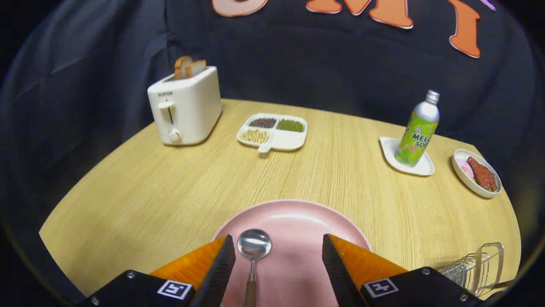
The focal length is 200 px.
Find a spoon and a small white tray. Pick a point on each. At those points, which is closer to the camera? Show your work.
Spoon: pixel (253, 239), depth ≈ 23.6 cm
Small white tray: pixel (286, 140), depth ≈ 44.9 cm
Compare the depths: 23.6 < 44.9
Closer: spoon
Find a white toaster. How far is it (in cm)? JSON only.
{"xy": [185, 103], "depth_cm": 36.4}
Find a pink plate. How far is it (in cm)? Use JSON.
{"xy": [296, 298], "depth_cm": 17.5}
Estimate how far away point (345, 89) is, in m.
0.627
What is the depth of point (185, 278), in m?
0.079
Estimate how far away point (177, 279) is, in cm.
7.7
